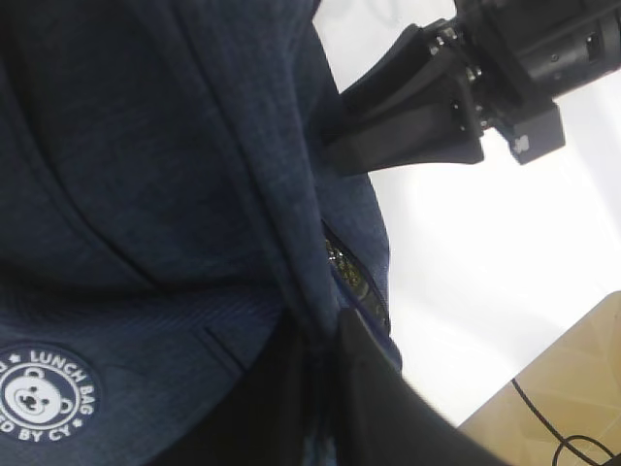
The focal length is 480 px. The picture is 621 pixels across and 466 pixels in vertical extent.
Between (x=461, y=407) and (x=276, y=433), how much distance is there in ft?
1.342

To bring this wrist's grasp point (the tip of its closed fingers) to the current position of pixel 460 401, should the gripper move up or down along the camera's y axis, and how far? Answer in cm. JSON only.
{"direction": "down", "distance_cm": 12.8}

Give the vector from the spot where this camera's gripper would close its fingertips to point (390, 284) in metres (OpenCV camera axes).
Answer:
(0.063, 0.020, 0.272)

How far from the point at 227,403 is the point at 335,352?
26 mm

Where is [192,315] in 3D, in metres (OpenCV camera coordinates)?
(-0.031, 0.026, 0.125)

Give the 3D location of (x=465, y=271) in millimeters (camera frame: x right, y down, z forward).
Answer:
(137, 48, 423)

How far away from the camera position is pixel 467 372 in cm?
42.9

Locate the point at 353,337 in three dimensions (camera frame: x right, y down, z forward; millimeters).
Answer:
(9, 25, 99)

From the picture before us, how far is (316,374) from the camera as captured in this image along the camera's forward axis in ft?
0.319

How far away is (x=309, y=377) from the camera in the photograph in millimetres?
97

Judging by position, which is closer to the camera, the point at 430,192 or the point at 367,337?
the point at 367,337

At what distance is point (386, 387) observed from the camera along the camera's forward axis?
0.268 feet

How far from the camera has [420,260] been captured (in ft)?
1.322

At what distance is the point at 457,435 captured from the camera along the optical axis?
0.224 ft

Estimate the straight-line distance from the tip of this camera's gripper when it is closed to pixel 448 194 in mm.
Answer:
320

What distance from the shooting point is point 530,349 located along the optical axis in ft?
1.512

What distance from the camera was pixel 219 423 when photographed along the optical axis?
0.232 ft

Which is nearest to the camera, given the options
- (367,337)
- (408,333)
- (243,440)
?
(243,440)

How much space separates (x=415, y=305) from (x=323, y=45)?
0.223 meters

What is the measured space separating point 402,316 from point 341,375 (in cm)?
32.1

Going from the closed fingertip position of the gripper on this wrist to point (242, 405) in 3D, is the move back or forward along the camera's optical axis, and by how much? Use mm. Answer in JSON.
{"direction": "back", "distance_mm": 44}

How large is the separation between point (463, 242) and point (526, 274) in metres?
0.084

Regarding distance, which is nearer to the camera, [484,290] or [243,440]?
[243,440]

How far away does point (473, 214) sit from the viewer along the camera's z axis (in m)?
0.425

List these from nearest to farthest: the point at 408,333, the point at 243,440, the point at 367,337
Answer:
the point at 243,440
the point at 367,337
the point at 408,333

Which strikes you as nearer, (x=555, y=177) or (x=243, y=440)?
(x=243, y=440)

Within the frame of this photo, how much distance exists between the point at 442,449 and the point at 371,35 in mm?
361
